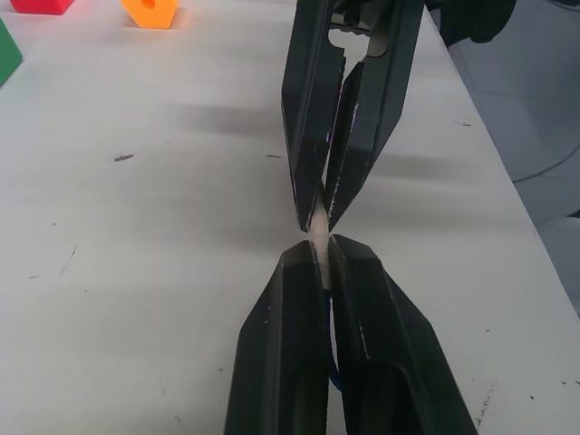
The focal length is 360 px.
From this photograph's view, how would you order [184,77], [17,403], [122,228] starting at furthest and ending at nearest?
[184,77] > [122,228] > [17,403]

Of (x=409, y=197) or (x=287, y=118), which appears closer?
(x=287, y=118)

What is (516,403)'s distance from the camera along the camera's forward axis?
98mm

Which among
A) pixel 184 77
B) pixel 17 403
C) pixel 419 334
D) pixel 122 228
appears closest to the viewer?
pixel 419 334

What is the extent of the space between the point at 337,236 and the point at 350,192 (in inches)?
0.61

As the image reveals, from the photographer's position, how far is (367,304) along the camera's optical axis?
0.221ft

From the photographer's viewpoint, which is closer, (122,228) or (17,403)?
(17,403)

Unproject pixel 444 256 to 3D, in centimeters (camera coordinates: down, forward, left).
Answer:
(1.5, 12.6, -5.5)

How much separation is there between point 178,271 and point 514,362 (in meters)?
0.107

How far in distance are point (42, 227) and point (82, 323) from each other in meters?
0.043

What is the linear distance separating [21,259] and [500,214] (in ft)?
0.575

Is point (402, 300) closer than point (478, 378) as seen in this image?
Yes

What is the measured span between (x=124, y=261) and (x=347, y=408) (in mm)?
85

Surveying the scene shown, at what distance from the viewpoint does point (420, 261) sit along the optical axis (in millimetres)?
123

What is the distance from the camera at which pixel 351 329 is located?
6.5 cm

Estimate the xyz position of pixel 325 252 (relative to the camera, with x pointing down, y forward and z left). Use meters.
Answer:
(0.009, 0.093, -0.009)

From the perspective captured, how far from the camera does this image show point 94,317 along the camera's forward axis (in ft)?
0.345

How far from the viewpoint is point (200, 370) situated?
0.322 feet

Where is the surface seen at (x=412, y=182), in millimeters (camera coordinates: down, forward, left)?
(-14, 148, -51)

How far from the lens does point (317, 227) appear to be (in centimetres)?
10.3

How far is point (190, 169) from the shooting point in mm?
144

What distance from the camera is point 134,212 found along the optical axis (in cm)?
13.0

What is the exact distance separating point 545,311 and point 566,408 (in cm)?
2.9
